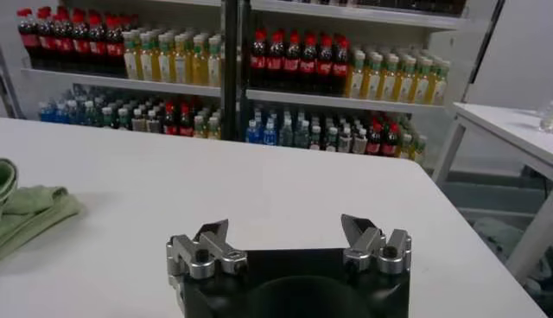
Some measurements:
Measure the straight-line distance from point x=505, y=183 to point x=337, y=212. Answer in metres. 2.35m
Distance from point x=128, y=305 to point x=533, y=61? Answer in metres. 2.32m
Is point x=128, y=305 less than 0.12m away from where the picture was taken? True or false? false
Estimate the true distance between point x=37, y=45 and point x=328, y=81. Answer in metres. 1.26m
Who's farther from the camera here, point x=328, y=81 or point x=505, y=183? point x=505, y=183
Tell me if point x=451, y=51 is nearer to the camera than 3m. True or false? true
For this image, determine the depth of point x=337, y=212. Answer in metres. 0.42m
